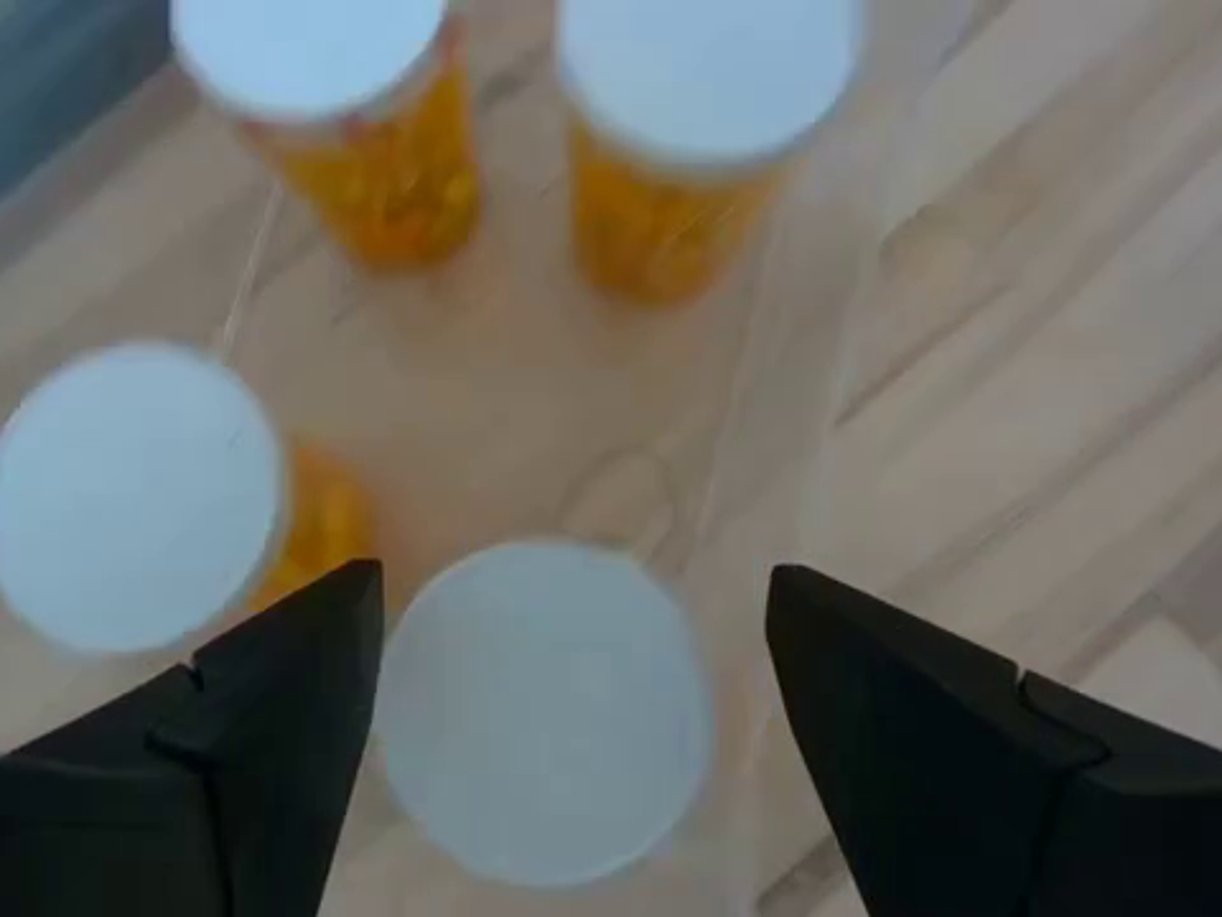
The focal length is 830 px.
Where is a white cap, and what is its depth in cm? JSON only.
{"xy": [133, 508], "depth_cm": 11.6}
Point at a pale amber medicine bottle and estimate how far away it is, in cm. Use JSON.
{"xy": [332, 75], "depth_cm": 12.5}
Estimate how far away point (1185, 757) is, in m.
0.059
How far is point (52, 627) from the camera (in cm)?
11.1
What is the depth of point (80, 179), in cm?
20.1
